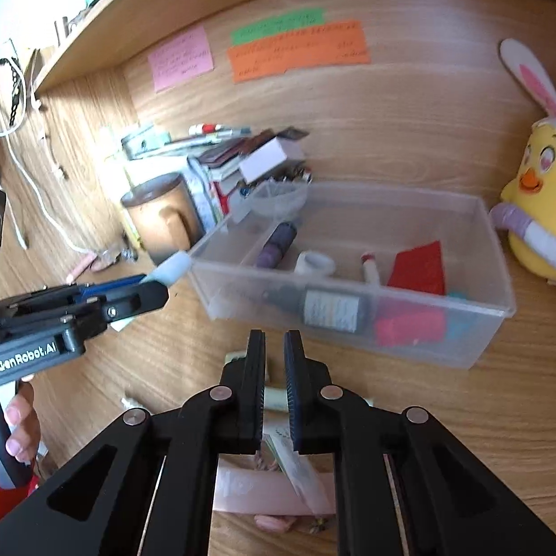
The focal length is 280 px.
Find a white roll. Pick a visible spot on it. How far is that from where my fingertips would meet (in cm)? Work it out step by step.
Where the fingertips would meet: at (273, 347), depth ≈ 12.9 cm
White roll: at (314, 263), depth ≈ 26.1 cm
Forward = object depth - fingertip depth = 26.1 - 12.9 = 13.2 cm
Right of the fingertips ≈ 4.0 cm
Down from the fingertips ≈ -4.4 cm
Total distance = sqrt(forward^2 + right^2 + down^2) = sqrt(13.2^2 + 4.0^2 + (-4.4)^2) = 14.5 cm
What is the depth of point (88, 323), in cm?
11.3
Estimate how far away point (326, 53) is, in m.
0.277
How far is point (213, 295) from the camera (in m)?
0.254
